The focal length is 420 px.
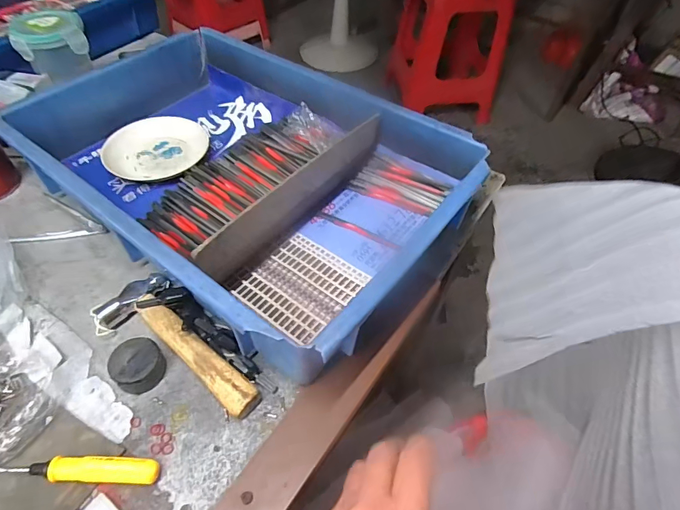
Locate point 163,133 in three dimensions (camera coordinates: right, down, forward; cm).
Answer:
(-21.9, -15.0, 50.8)

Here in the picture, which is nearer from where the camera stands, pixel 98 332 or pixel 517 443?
pixel 98 332

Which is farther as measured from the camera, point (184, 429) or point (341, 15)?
point (341, 15)

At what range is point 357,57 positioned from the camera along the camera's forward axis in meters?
1.940

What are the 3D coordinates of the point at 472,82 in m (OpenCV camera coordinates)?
(0.492, -0.646, 1.616)

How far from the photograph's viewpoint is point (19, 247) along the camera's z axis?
391 millimetres

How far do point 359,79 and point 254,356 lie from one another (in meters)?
1.927

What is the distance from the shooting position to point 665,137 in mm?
1750

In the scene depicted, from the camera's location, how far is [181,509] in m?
0.269

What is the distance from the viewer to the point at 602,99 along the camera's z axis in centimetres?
181.1

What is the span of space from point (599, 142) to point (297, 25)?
5.017ft

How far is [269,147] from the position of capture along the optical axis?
0.467 metres

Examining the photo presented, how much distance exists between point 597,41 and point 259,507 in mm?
2143

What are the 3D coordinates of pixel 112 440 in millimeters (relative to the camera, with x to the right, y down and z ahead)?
(-163, 132, 291)

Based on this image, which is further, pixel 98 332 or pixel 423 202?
pixel 423 202

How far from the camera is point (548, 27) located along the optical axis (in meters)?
1.966

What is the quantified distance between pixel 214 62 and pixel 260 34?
5.143 feet

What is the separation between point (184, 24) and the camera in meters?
1.858

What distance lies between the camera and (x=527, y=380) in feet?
2.538

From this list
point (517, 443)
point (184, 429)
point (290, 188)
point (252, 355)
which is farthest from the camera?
point (517, 443)

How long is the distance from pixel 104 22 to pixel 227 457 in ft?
2.015

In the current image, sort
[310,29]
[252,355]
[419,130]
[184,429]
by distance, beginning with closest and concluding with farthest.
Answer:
[184,429], [252,355], [419,130], [310,29]

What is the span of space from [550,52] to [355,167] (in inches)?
78.18
